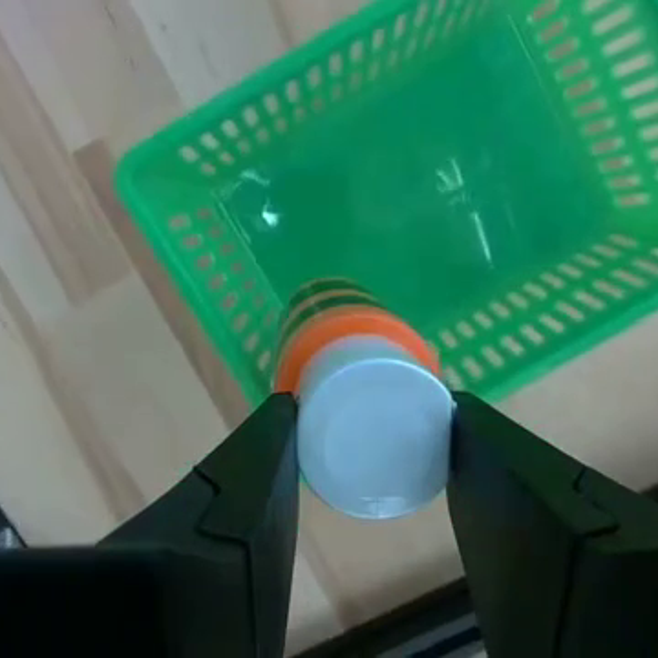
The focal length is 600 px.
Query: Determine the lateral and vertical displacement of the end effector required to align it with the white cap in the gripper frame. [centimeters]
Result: Left: 0.2 centimeters, up: 1.1 centimeters
